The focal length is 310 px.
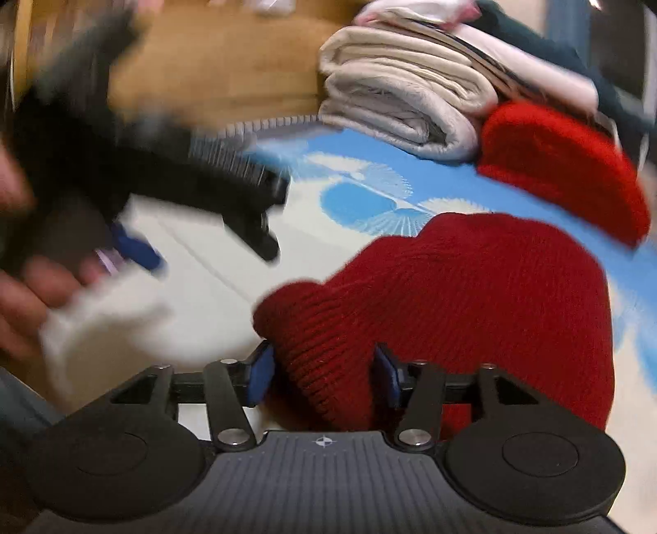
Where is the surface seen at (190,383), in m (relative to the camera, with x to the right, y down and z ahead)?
(-0.041, 0.033, 0.082)

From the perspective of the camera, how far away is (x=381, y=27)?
0.777m

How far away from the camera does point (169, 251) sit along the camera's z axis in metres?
0.377

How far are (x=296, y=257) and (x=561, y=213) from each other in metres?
0.764

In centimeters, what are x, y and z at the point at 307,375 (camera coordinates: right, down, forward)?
(-0.8, 4.2, 12.5)

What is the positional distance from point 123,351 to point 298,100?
3.373ft

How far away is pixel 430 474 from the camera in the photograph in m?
0.045

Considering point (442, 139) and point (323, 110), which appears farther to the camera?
point (323, 110)

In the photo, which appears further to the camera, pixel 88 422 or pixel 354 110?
pixel 354 110

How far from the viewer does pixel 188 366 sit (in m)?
0.245

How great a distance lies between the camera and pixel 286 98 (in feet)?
3.075

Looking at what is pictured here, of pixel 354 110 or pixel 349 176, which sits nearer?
pixel 349 176

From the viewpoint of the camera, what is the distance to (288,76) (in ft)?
2.925

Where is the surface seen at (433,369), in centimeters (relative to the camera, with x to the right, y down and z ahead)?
(3.4, 2.9, 8.9)

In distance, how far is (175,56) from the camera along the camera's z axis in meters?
0.590

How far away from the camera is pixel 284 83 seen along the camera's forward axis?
0.898 meters

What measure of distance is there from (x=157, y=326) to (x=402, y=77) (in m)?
0.924

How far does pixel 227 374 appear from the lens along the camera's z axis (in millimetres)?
86

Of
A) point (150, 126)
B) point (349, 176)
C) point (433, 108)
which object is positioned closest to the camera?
point (150, 126)

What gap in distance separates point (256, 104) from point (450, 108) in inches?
23.80

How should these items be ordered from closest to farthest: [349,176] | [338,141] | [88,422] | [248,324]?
1. [88,422]
2. [248,324]
3. [349,176]
4. [338,141]

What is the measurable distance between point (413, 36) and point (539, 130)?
1.656ft

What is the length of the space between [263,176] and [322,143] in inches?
29.30
